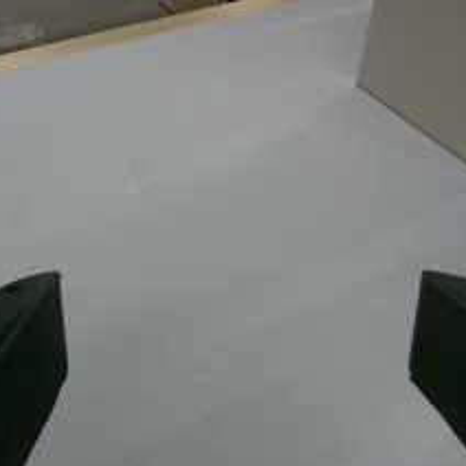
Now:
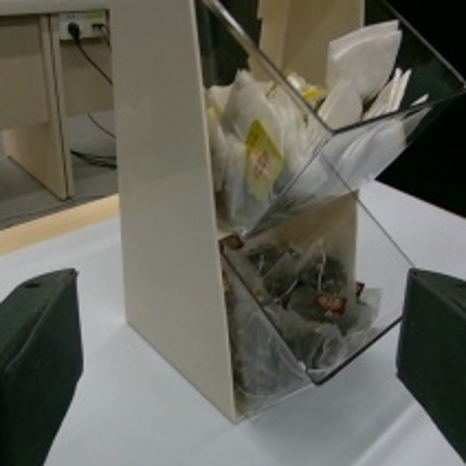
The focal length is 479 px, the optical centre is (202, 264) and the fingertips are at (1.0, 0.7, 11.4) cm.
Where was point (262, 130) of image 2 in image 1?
out of view
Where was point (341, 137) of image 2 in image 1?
out of view
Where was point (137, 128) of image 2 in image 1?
out of view
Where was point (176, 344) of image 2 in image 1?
[429, 95]
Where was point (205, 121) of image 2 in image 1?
out of view
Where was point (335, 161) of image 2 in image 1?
out of view
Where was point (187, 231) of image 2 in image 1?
out of view
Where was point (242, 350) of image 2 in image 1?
out of view
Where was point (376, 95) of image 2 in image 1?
out of view
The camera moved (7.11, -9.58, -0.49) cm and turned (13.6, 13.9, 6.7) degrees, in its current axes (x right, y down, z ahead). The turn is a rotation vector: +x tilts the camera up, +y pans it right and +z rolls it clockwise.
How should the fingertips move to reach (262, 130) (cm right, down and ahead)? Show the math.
Match in image 1: out of view, so can't triangulate
Depth by eye: about 21.7 cm
Right of the camera = (x - centre x) * depth / focal length = (262 - 202) * 21.7 / 479 = 2.7 cm
Down from the camera = (y - centre y) * depth / focal length = (130 - 264) * 21.7 / 479 = -6.1 cm
Offset = (right, down, depth) - fingertips = (2.7, -6.1, 21.7) - (1.0, 0.7, 11.4) = (1.7, -6.8, 10.3) cm
Between the fingers? no
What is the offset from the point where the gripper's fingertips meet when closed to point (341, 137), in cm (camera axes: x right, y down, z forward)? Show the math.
Match in image 1: out of view, so can't triangulate
Depth by eye: about 19.2 cm
Right of the camera = (x - centre x) * depth / focal length = (341 - 202) * 19.2 / 479 = 5.6 cm
Down from the camera = (y - centre y) * depth / focal length = (137 - 264) * 19.2 / 479 = -5.1 cm
Offset = (right, down, depth) - fingertips = (5.6, -5.1, 19.2) - (1.0, 0.7, 11.4) = (4.6, -5.8, 7.8) cm
Between the fingers? no
